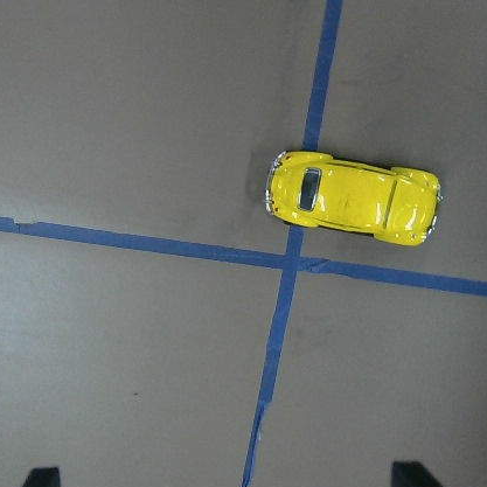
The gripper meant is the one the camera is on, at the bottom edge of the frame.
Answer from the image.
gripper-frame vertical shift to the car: Up: 3.9 inches
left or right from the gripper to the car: Right
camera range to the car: 13.1 inches
